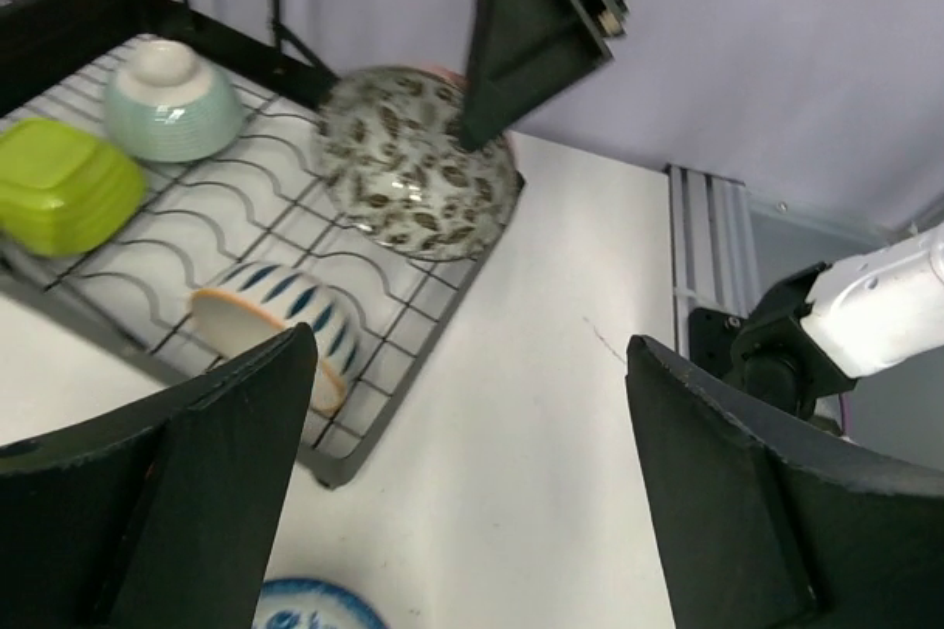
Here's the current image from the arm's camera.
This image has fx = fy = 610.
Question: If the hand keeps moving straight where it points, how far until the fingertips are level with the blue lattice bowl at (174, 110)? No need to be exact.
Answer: 0.32 m.

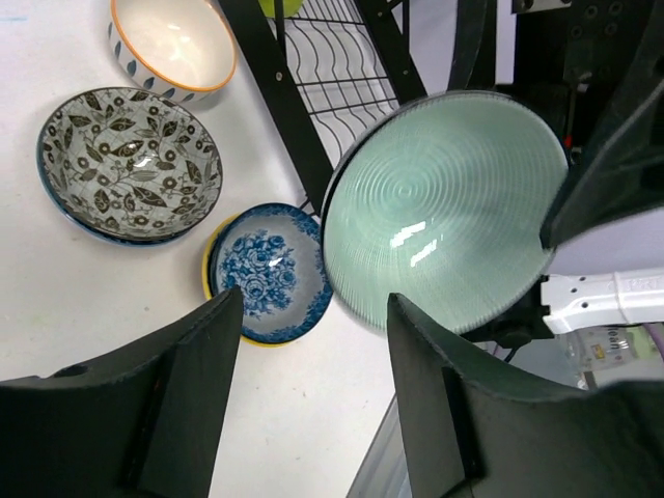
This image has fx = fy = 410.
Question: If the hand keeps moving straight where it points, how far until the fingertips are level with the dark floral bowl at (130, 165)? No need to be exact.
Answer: 0.18 m.

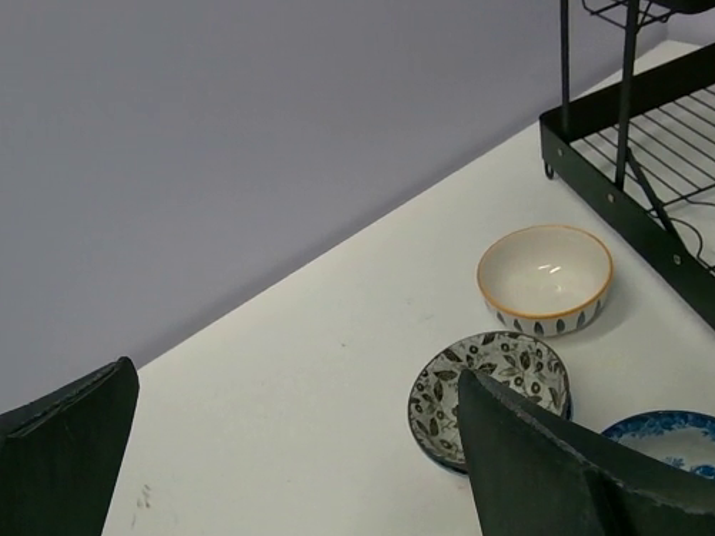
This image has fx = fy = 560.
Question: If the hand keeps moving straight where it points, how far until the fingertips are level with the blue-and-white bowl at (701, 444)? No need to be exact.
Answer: 0.08 m.

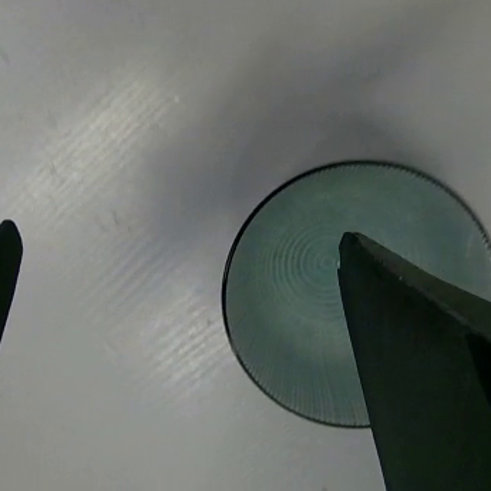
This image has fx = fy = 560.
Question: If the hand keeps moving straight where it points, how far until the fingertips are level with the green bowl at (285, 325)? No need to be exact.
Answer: 0.03 m.

